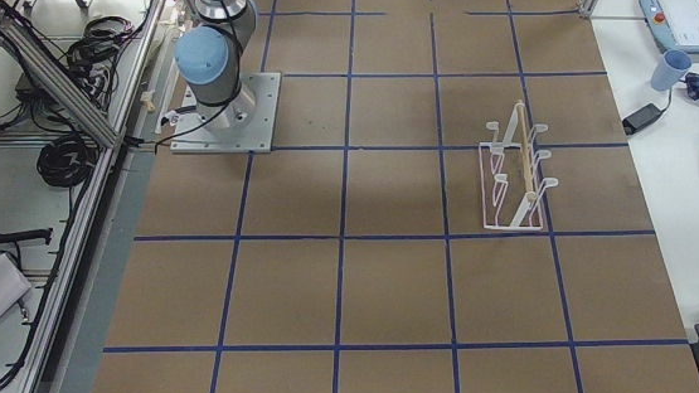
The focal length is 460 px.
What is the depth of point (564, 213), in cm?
108.8
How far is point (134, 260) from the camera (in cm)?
103.9
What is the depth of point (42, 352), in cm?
157.8
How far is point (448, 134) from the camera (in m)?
1.202
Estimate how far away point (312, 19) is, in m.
1.404
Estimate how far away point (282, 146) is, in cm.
118.9
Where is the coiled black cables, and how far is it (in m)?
(66, 160), 1.994 m
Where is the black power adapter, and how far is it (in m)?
(650, 113), 1.302 m
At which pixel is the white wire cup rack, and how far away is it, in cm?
(511, 192), 111.7 cm
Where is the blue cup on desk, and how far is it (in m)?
(673, 64), 1.308 m
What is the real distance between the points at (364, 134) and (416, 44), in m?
0.344
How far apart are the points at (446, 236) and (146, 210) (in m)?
0.707
